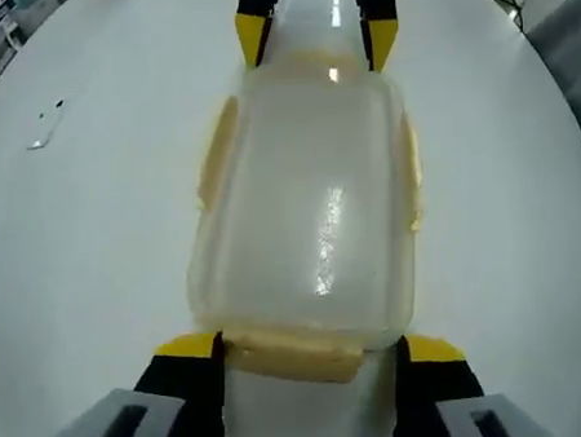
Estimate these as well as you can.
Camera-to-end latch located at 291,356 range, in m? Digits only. 0.106
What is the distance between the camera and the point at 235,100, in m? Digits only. 0.165
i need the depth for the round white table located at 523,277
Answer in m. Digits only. 0.118
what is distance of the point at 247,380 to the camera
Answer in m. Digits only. 0.112
